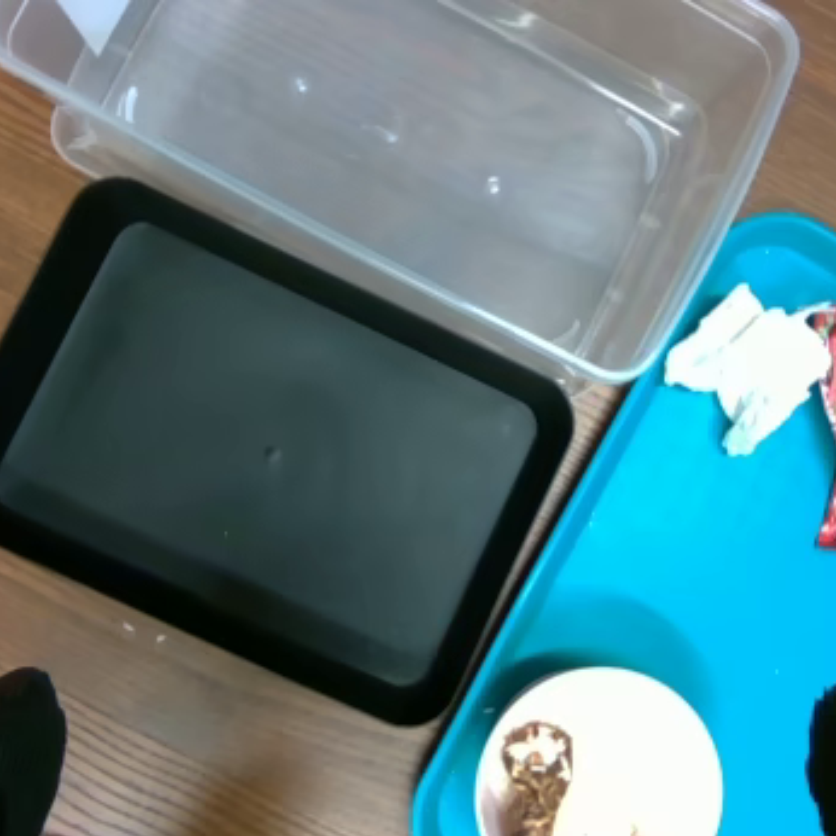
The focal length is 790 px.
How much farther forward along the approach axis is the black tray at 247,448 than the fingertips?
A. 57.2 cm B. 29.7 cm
B
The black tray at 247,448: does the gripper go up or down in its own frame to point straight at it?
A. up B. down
B
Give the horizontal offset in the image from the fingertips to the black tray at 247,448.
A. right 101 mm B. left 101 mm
B
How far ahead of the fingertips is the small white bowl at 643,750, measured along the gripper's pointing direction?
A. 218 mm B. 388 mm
A
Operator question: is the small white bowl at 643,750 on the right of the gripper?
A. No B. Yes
B
